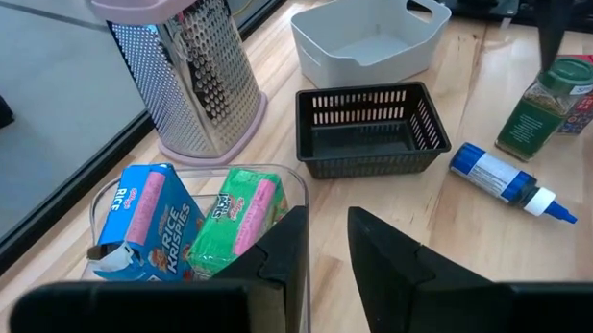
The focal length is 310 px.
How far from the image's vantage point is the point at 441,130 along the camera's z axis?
12.69 inches

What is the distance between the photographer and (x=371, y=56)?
1.650 feet

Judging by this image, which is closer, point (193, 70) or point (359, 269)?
point (359, 269)

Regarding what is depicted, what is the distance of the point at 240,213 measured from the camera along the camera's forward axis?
197mm

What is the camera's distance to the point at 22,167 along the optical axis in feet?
5.35

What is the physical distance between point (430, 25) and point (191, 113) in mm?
368

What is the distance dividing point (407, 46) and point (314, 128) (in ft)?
0.77

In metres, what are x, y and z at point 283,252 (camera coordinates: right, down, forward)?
(-0.003, 0.020, 0.071)

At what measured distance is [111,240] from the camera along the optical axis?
18.5 centimetres

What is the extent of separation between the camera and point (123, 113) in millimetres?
1834

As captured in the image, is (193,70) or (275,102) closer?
(193,70)

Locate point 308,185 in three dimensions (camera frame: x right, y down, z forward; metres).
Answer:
(0.014, 0.022, 0.361)

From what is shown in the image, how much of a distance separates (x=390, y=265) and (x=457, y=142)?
0.36 m

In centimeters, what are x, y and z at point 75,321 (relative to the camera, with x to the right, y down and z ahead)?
(-2.5, 1.8, 3.6)

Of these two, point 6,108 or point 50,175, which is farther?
point 6,108

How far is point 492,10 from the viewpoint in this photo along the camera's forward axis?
0.53m

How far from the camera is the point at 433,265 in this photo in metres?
0.06

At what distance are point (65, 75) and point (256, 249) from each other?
267.1 centimetres

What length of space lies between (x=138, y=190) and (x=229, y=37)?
216mm

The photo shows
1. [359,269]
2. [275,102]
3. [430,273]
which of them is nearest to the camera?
[430,273]

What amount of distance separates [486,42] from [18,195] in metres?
1.98

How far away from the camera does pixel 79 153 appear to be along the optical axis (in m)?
1.67

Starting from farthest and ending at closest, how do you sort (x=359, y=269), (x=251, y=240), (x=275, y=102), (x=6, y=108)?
(x=6, y=108) > (x=275, y=102) > (x=251, y=240) > (x=359, y=269)
